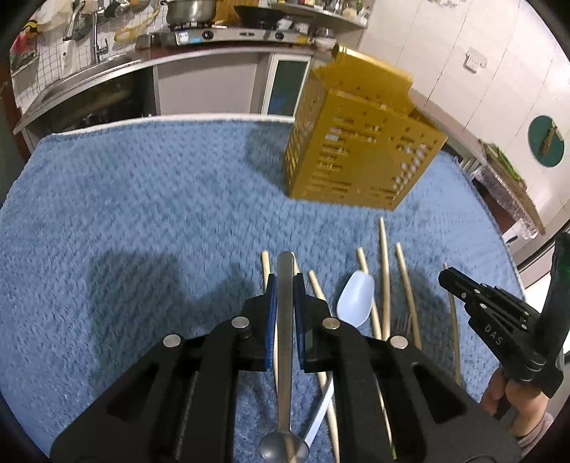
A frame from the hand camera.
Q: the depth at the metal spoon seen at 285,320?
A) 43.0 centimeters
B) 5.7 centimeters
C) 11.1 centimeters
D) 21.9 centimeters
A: C
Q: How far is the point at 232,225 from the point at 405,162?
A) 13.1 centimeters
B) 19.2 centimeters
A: B
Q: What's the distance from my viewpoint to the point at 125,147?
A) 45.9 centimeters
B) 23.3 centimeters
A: B
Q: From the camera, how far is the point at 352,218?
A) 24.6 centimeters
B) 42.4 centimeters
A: A
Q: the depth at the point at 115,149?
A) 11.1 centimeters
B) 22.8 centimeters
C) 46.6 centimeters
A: B
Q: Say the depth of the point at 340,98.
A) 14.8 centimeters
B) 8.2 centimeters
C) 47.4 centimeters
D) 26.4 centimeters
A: A
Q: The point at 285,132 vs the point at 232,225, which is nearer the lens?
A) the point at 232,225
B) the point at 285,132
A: A
